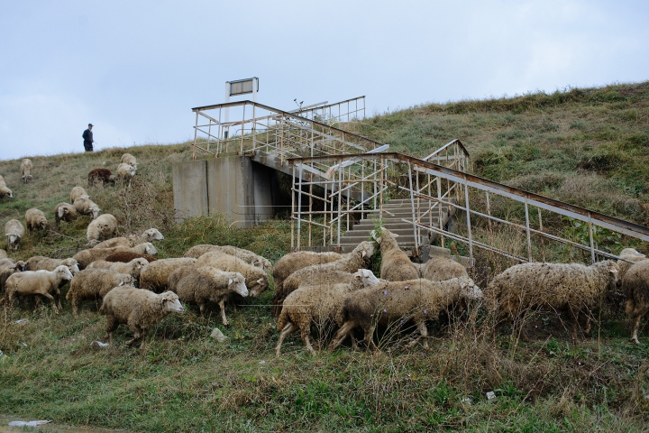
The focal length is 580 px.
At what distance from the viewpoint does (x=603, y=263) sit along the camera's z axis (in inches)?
331

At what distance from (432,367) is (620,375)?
209 centimetres

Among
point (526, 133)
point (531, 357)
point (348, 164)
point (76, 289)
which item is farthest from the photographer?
point (526, 133)

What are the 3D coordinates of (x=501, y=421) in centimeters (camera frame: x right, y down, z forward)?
(180, 208, 588)

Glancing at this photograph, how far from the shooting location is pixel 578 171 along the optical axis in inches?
686

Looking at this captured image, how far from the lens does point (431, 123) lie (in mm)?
25000

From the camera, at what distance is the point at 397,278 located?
9336mm

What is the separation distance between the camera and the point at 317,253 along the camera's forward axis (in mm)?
11656

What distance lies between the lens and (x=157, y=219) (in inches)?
691

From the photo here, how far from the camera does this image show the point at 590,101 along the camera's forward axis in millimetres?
24531

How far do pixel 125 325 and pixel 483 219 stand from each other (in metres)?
9.26

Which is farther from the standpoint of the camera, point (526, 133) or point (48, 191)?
point (48, 191)

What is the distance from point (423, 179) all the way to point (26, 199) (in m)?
17.9

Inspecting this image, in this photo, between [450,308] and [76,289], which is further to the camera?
[76,289]

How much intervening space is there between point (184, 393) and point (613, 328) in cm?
597

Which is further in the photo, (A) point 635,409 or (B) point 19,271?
(B) point 19,271

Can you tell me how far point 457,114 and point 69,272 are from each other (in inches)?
760

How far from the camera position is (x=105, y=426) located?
6.88 metres

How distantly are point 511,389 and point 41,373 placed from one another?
263 inches

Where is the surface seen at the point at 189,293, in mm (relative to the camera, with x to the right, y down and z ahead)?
(-2382, 1362, 10234)

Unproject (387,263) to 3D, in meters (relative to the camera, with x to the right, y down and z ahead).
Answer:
(1.09, 0.82, 10.09)

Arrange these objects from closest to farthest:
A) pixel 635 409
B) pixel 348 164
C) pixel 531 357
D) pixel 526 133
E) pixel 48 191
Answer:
pixel 635 409
pixel 531 357
pixel 348 164
pixel 526 133
pixel 48 191

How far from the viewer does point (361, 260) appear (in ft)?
34.8
